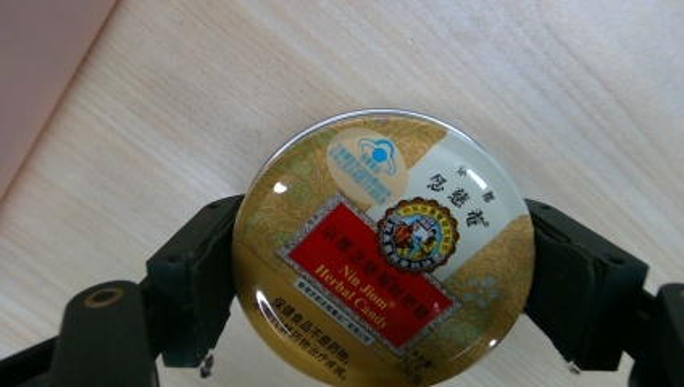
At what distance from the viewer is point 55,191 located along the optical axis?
0.103m

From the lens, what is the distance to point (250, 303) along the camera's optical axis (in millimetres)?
75

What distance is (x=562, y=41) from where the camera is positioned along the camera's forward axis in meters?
0.090

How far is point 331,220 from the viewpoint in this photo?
0.069 m

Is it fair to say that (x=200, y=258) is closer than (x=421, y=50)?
Yes

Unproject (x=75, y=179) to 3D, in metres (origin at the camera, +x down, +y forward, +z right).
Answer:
(-0.004, 0.102, -0.078)

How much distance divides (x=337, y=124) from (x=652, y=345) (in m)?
0.065

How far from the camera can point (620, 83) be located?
9.2 cm

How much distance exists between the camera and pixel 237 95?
96 millimetres

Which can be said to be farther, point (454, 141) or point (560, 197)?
point (560, 197)

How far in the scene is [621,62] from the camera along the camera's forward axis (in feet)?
0.299

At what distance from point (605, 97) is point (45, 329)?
184 mm

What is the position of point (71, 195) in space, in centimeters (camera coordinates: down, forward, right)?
(0.1, 10.4, -8.0)

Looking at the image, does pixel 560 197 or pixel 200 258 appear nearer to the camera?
pixel 200 258

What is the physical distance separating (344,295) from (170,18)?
0.273ft

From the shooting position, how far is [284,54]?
93mm

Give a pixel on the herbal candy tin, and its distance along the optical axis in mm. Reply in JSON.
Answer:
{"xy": [383, 250], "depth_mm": 69}
